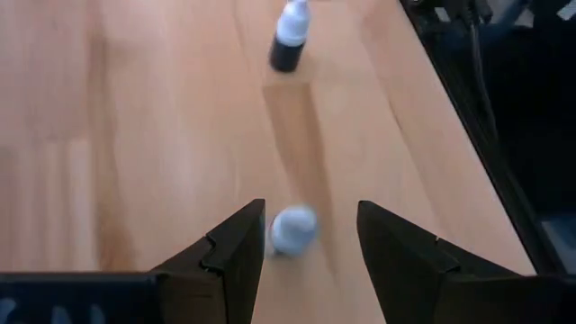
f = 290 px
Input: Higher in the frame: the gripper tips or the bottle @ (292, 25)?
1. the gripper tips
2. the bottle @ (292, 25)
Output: 2. the bottle @ (292, 25)
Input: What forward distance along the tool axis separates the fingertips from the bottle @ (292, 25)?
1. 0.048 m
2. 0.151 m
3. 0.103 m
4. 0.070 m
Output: 4. 0.070 m
